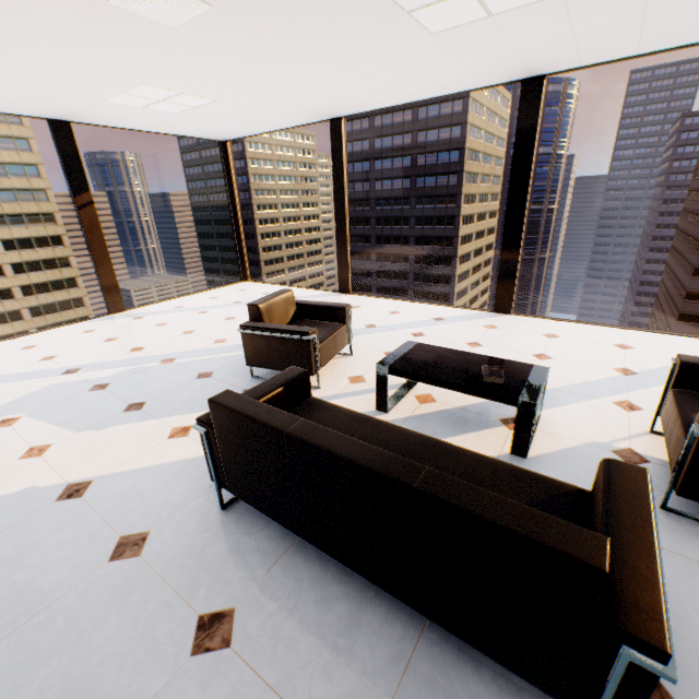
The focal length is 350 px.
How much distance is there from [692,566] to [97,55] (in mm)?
5597

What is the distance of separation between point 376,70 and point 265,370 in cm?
351

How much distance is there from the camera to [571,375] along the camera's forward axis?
3.50 metres

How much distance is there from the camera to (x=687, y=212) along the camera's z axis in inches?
2191

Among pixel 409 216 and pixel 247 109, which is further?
pixel 409 216

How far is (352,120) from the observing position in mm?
65438

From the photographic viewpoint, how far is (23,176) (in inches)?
2064

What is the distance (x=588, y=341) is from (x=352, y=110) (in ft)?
15.7

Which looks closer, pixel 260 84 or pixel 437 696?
pixel 437 696

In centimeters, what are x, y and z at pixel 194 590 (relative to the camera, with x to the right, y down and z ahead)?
(-74, 116, 168)

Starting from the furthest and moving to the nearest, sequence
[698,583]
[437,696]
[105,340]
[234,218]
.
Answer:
[234,218]
[105,340]
[698,583]
[437,696]

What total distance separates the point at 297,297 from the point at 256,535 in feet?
17.6

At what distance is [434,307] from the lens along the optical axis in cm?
588

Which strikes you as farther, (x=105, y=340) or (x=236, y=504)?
(x=105, y=340)

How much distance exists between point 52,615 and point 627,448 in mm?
3477

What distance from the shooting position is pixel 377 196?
6769cm

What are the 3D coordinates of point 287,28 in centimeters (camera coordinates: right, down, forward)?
(-50, -260, 284)

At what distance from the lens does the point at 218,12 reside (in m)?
2.56

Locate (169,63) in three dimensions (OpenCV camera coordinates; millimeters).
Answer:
(-1755, -2790, 3414)

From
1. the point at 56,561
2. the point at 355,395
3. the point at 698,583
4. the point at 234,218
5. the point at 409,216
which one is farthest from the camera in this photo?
the point at 409,216

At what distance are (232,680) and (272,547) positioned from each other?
0.57 meters

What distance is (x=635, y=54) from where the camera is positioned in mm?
3691

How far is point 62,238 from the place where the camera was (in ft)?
189
